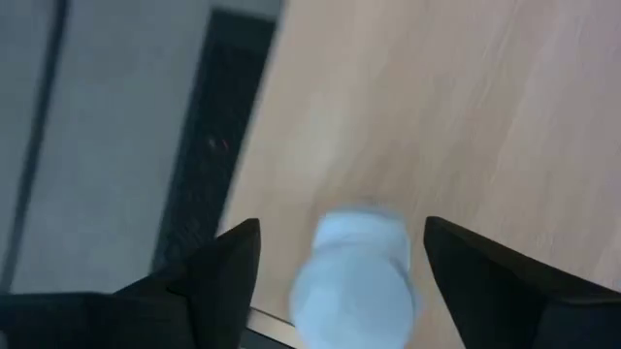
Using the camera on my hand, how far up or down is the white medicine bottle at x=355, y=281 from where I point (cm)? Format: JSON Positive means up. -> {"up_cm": -0.8}
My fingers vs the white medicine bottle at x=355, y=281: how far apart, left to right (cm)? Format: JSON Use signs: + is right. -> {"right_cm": 0.3}
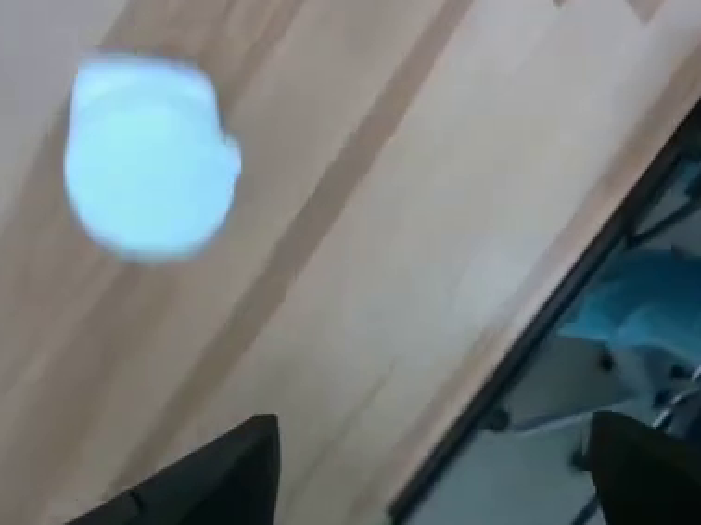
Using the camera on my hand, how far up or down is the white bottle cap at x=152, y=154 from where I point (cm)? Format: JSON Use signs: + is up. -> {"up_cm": 4.7}
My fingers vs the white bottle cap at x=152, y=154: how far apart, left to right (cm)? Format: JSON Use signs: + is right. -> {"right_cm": -6.5}
